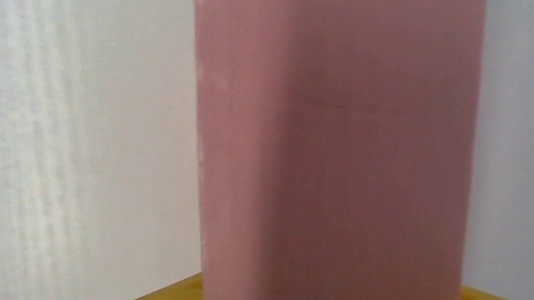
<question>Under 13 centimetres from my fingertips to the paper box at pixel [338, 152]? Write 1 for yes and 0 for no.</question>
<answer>1</answer>
